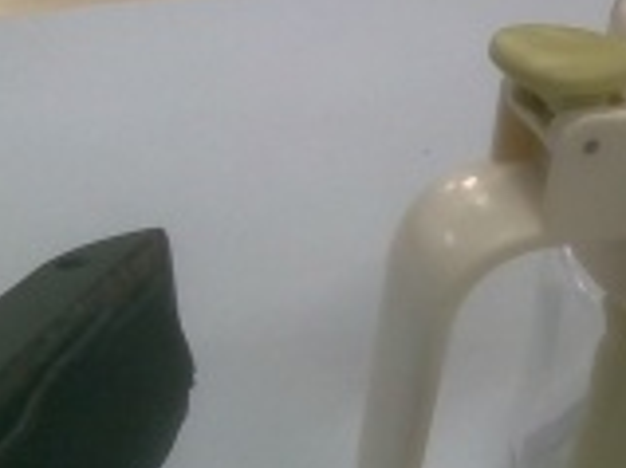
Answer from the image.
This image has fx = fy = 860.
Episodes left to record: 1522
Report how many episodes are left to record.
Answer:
There are 1522 episodes left to record.
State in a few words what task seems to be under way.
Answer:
Possibly reaching for a handled container
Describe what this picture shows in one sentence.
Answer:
A blurry close-up shows a glossy cream-coloured handle with a yellowish-green lever on the right and a dark, blunt-tipped object at the lower left, against a pale surface.
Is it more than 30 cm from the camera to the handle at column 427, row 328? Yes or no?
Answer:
No.
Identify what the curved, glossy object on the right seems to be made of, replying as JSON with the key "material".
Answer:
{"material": "plastic"}
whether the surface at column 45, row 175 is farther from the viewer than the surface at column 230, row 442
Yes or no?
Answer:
Yes.
